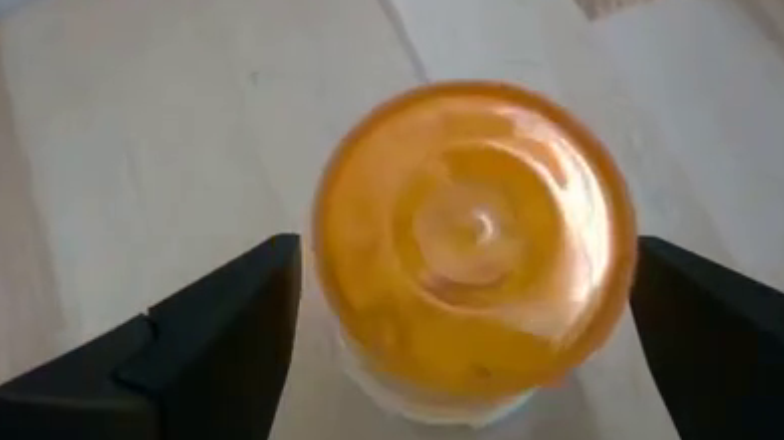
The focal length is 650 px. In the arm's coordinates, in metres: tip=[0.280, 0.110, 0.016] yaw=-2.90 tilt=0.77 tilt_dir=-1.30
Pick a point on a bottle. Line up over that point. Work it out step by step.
Bottle: at (469, 258)
Going straight down, the gripper lands at: (469, 260)
Error right in the image ≈ -0.001 m
Error up in the image ≈ -0.004 m
Image right, in the arm's axes = (cos(yaw), sin(yaw)) = (cos(-2.90), sin(-2.90)) = (-0.971, -0.239)
Image up, in the arm's axes = (-sin(yaw), cos(yaw)) = (0.239, -0.971)
Move = error right × image right + error up × image up = -0.001 × (-0.971, -0.239) + (-0.004) × (0.239, -0.971) = (0.000, 0.004) m
Target = tip + move = (0.280, 0.110) + (0.000, 0.004) = (0.280, 0.114) m
Distance to move = √(0.000² + 0.004²) = 0.004 m
Lined up already (within 0.02 m)? 0.004 < 0.02, so yes
